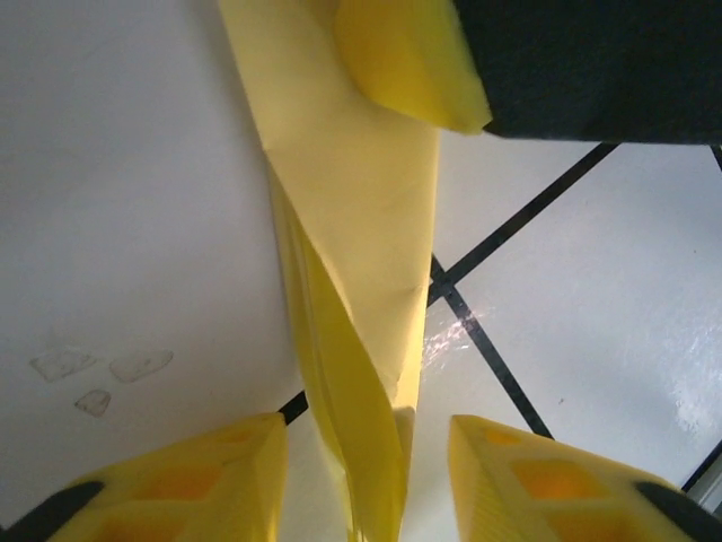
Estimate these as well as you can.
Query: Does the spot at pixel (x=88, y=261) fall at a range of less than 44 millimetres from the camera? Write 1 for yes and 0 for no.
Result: 0
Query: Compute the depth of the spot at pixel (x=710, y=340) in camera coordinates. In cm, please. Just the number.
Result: 13.8
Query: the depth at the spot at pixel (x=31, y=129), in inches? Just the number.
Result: 3.2
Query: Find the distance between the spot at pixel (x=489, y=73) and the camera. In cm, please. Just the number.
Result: 6.1
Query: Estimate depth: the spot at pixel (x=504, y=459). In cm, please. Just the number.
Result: 7.1
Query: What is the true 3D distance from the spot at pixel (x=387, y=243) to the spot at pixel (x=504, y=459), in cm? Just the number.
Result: 4.9
